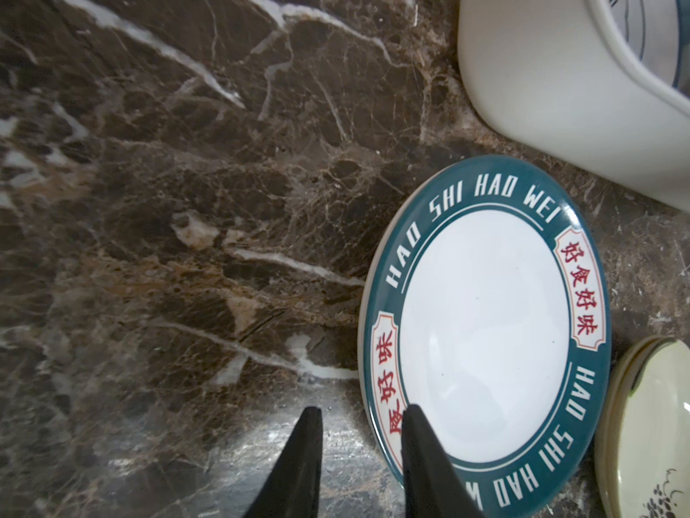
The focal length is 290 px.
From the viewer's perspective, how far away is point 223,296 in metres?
0.12

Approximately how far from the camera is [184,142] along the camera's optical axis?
0.12m

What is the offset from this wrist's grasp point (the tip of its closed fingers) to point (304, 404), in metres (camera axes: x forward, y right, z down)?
(0.041, -0.023, 0.012)

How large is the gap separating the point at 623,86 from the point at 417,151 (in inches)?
3.56

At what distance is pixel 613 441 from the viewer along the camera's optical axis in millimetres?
179

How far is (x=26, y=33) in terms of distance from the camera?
0.351 feet

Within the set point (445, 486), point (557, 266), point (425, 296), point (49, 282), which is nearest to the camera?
point (445, 486)

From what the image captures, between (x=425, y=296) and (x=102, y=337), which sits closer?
(x=102, y=337)

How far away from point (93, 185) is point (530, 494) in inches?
9.70

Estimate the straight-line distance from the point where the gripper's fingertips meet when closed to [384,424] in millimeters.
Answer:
35

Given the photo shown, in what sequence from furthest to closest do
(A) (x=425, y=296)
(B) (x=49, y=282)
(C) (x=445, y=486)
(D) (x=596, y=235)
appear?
(D) (x=596, y=235) > (A) (x=425, y=296) > (B) (x=49, y=282) > (C) (x=445, y=486)

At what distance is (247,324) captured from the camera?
0.420 ft

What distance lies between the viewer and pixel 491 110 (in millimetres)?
162

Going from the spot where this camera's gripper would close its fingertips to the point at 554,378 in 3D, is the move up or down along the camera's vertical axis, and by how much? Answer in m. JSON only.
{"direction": "down", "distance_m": 0.021}

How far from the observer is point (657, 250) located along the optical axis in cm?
25.5

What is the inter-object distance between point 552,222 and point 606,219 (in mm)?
100

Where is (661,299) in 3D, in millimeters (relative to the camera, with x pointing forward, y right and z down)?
(255, 296, 35)

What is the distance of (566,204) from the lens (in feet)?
0.56

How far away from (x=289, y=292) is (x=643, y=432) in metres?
0.32

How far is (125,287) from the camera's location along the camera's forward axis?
11.4cm

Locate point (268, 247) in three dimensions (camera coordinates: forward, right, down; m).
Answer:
(0.132, -0.034, -0.005)

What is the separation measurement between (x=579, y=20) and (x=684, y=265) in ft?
1.04

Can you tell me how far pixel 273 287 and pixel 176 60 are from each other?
0.313ft

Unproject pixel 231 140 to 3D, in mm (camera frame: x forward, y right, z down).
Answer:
(129, -49, -48)

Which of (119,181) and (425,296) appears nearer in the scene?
(119,181)

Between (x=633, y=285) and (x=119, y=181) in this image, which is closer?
(x=119, y=181)

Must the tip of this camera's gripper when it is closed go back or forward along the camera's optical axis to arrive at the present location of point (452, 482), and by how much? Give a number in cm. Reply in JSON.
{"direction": "back", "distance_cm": 3.1}
